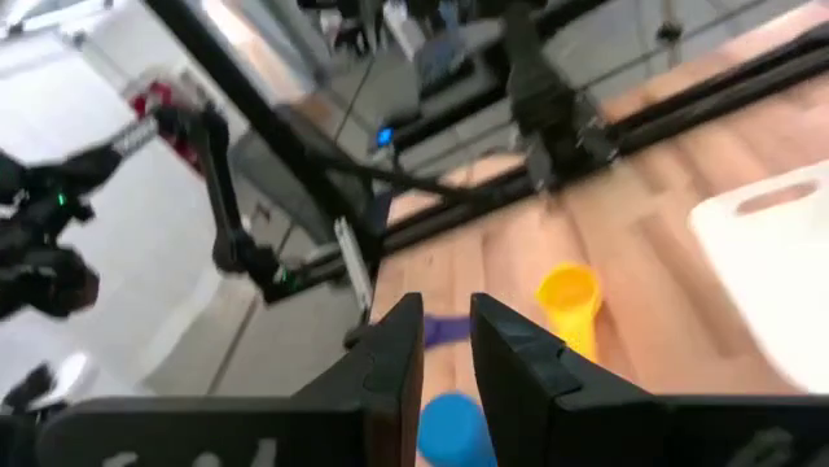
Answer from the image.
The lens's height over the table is 393 millimetres.
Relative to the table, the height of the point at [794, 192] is 61 millimetres.
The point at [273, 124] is 287 millimetres above the table.
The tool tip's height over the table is 318 millimetres.
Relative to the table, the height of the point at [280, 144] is 260 millimetres.
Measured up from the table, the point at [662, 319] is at 0 millimetres.
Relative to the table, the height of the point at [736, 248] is 26 millimetres.
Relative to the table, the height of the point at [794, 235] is 17 millimetres.
